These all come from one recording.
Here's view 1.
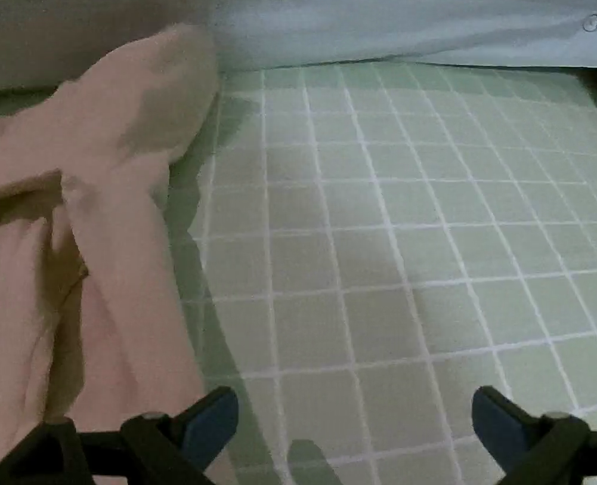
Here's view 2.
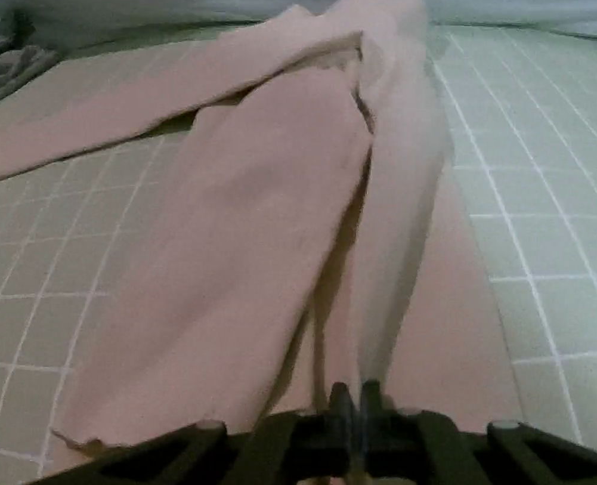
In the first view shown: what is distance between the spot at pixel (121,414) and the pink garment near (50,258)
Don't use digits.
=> Ten centimetres
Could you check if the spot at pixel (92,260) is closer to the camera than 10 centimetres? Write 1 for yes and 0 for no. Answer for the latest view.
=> 0
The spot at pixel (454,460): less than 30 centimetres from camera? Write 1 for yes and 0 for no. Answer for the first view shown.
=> 1
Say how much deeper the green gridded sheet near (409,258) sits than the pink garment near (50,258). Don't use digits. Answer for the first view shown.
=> Three centimetres
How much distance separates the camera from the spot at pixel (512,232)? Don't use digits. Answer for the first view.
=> Twenty-seven centimetres
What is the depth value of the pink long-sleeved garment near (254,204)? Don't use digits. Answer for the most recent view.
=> Twenty-two centimetres
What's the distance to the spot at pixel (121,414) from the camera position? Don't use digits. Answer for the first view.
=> Eighteen centimetres
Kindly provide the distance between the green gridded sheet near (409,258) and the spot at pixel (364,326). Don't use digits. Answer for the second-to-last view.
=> Six centimetres
